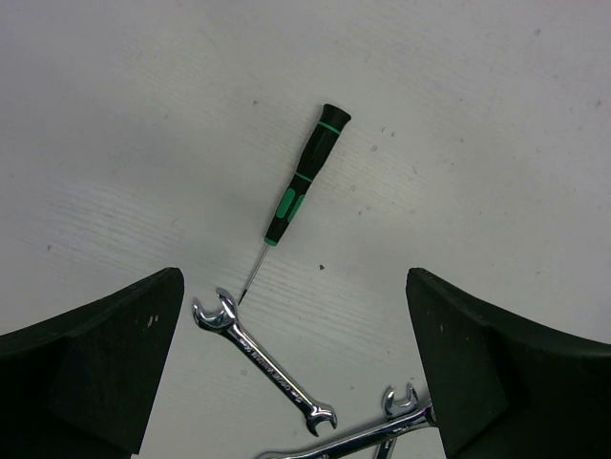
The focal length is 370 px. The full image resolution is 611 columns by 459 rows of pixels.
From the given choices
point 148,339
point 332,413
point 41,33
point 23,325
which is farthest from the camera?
point 332,413

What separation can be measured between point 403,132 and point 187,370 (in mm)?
225

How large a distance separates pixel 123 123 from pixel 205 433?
0.23 m

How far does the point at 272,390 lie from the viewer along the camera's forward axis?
278mm

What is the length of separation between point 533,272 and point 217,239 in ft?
0.81

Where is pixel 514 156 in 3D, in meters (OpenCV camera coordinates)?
(0.152, -0.058, 0.273)

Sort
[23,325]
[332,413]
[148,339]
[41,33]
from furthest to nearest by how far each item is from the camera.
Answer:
[332,413] > [23,325] > [41,33] > [148,339]

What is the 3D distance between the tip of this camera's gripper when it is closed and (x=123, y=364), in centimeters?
6.8

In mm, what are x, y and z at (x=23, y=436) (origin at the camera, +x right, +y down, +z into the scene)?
(-54, 38, 70)

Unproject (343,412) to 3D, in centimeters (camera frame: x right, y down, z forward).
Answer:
(2.8, 14.0, 29.3)

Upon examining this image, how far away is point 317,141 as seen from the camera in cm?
23.5

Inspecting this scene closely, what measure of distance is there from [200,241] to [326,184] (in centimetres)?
9.2

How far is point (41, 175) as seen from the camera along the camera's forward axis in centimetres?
22.3

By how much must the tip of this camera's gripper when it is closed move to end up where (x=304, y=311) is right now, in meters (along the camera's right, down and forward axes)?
(0.003, 0.039, 0.120)

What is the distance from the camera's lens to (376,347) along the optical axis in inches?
11.25

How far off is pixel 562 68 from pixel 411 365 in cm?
24.7

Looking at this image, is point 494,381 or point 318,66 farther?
point 318,66

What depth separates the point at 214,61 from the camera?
22.7 centimetres

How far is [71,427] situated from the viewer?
8.1cm

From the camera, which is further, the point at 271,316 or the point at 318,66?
the point at 271,316

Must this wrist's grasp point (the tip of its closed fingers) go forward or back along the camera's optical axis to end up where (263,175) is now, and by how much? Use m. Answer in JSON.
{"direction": "forward", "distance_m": 0.096}

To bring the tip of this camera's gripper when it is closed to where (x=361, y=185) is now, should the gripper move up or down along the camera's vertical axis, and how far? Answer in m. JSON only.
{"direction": "up", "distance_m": 0.050}

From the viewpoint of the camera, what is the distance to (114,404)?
9.8 cm

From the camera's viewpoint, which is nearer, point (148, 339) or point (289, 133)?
point (148, 339)

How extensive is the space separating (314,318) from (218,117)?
153mm

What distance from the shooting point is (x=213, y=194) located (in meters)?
0.24

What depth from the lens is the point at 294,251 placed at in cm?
25.9
